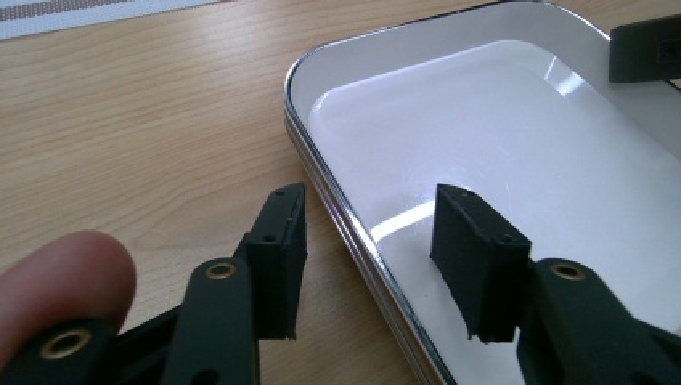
**Question:** Find the distance between the spot at column 275, row 74 and the camera. I need it in inches.
**Answer:** 6.8

**Question:** Compute the norm of the vector from the spot at column 191, row 361 to the spot at column 365, row 257. I need it in inches.
**Answer:** 1.9

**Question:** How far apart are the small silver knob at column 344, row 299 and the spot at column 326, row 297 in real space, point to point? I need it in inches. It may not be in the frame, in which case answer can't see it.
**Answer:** can't see it

**Question:** Locate the tray with one point. It may not be in the frame, in which case answer can't see it.
**Answer:** column 498, row 137

